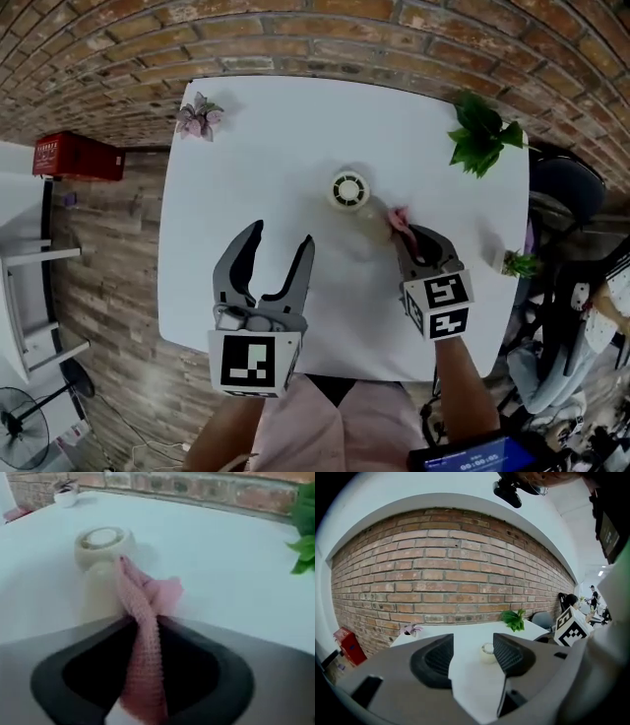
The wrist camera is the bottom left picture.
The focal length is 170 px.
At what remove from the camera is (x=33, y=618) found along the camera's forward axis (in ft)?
0.511

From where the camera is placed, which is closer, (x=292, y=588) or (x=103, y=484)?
(x=292, y=588)

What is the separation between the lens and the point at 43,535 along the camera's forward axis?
26.7 centimetres

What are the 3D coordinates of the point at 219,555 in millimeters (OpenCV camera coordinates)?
(78, -50, 204)

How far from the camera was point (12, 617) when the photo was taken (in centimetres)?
15.5

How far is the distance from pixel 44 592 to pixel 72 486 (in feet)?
1.002

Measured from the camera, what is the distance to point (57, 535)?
0.864 ft

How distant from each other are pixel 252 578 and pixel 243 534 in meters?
0.095

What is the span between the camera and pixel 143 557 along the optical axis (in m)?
0.214

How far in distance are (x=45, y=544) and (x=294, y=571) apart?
0.365 metres

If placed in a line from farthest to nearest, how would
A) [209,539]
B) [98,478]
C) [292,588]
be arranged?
[98,478]
[209,539]
[292,588]

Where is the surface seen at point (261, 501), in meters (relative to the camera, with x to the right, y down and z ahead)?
(0.187, -0.151, 0.237)

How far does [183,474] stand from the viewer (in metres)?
0.273

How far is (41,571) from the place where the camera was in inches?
7.99

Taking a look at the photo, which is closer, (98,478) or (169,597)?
(169,597)

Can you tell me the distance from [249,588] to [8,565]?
0.328 meters

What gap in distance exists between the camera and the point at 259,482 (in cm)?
21.4

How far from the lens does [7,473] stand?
3.282ft

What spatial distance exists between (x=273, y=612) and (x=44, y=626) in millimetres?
209

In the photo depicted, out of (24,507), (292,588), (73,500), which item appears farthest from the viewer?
(24,507)

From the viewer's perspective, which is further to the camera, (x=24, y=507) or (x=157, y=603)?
(x=24, y=507)

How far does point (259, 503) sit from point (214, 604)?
220 mm

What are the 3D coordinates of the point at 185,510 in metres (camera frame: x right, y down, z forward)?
(0.058, -0.166, 0.298)
